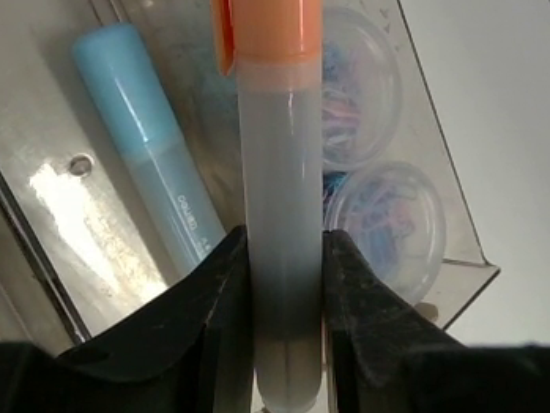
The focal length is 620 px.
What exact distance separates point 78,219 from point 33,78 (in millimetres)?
50

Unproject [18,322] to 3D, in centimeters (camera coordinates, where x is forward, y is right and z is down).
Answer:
(20.8, -8.4, 3.8)

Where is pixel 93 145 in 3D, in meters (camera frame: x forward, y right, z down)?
(0.219, -0.063, -0.021)

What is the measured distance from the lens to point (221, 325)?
0.289ft

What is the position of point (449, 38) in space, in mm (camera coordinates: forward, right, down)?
(342, 100, -96)

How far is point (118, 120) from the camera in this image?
0.701 ft

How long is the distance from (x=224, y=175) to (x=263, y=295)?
0.114 m

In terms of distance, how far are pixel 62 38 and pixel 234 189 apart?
79 millimetres

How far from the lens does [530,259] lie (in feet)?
1.299

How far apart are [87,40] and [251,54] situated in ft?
0.416

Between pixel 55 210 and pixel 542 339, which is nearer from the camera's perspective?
pixel 55 210

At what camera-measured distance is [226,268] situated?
11.4cm

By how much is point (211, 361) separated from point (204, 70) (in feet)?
0.490

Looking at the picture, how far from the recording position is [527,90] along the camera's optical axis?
1.279 feet

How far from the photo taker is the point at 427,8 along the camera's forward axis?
1.081 ft

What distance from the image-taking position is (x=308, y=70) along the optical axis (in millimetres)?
99

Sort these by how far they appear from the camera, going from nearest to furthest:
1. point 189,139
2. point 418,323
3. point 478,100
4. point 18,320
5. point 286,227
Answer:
point 418,323
point 286,227
point 18,320
point 189,139
point 478,100

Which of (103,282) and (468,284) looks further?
(468,284)

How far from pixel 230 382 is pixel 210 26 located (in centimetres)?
13.7

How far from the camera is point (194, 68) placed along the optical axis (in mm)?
211

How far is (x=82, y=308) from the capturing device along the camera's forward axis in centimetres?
21.9

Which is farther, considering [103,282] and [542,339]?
[542,339]

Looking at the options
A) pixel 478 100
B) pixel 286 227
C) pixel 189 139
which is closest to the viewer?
pixel 286 227
